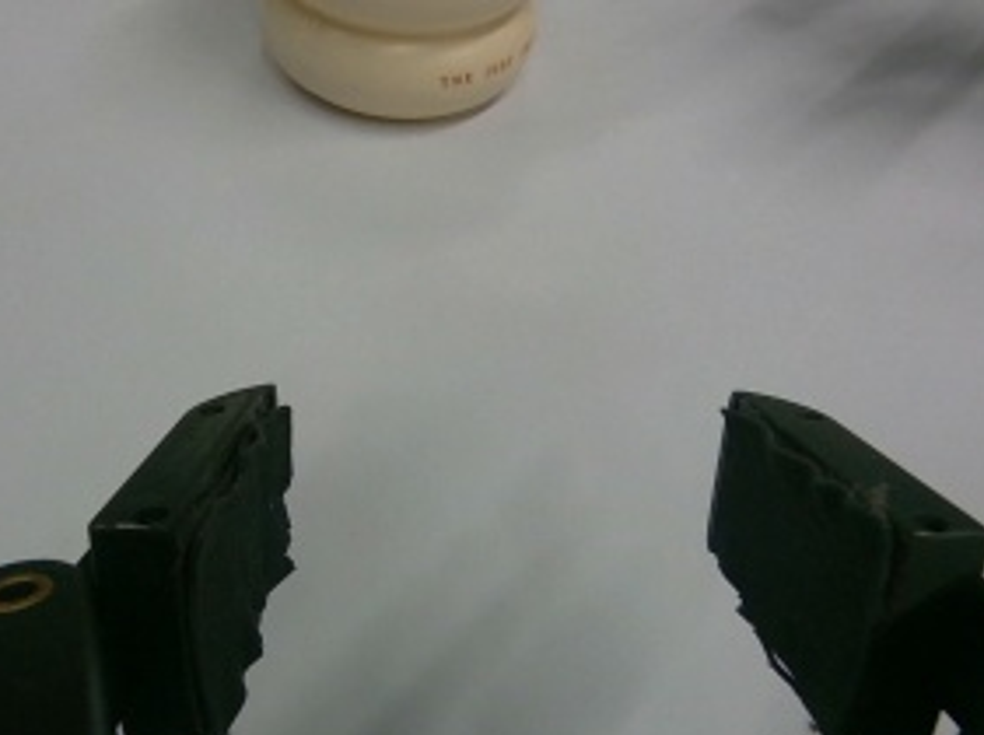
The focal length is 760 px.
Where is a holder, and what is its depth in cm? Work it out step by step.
Position in the image: (400, 54)
Endpoints: (271, 61), (523, 61)
Apparent size = 523 - 271 = 252 px
True size ~ 9.1 cm
Depth = focal length * true size / apparent size = 760 * 9.1 / 252 = 27.4 cm
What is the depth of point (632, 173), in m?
0.28
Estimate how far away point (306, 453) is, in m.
0.20
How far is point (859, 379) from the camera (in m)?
0.23
